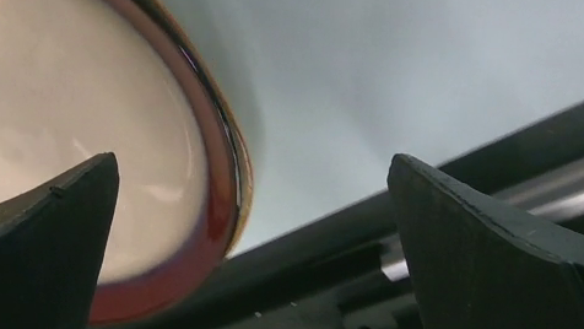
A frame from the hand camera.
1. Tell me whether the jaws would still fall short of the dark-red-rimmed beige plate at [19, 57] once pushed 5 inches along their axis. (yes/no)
no
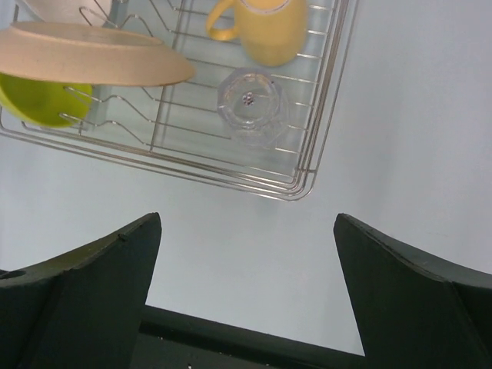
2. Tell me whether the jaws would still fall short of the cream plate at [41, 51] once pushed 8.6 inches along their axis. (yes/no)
no
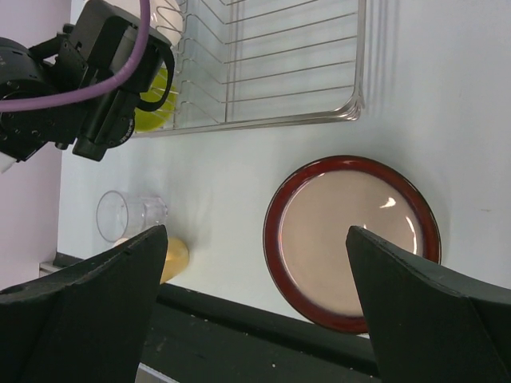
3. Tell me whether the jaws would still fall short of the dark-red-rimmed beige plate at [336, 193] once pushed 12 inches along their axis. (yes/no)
no
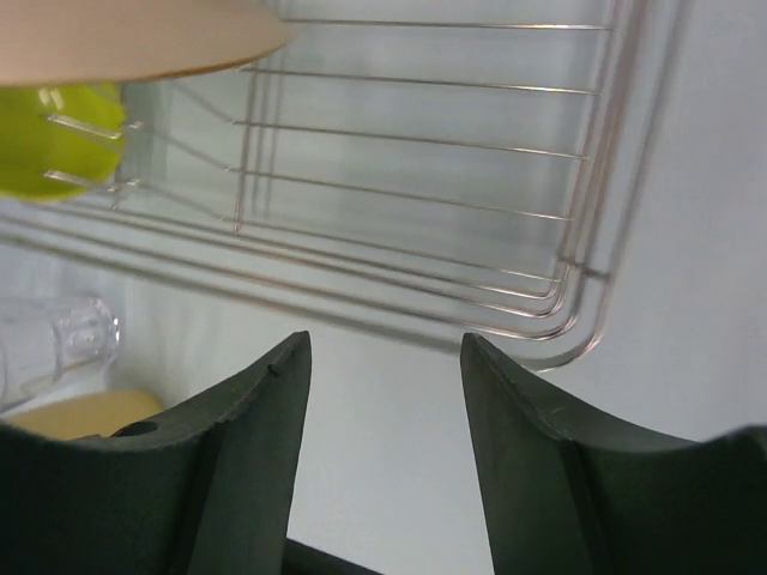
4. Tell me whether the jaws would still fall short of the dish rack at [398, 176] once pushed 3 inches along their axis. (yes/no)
yes
